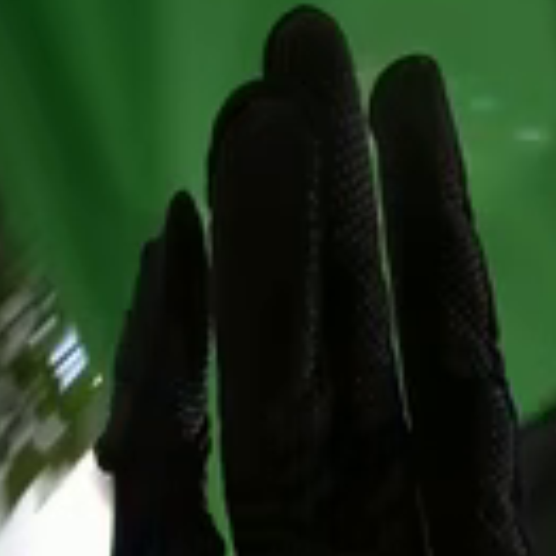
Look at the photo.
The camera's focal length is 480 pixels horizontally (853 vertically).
camera range to the spot at pixel (x=485, y=210)	115.9cm
Euclidean distance the spot at pixel (x=201, y=27) to the spot at pixel (x=6, y=320)	195.8cm
depth of the spot at pixel (x=201, y=27)	114.9cm
est. distance the spot at pixel (x=485, y=210) to the spot at pixel (x=515, y=214)	7.8cm
distance from camera to the spot at pixel (x=70, y=409)	271.0cm
distance from the spot at pixel (x=108, y=133) to the spot at pixel (x=70, y=409)	176.7cm
the spot at pixel (x=553, y=137) distance from viewpoint	112.5cm
less depth (the spot at pixel (x=6, y=320) vs the spot at pixel (x=108, y=133))	the spot at pixel (x=108, y=133)
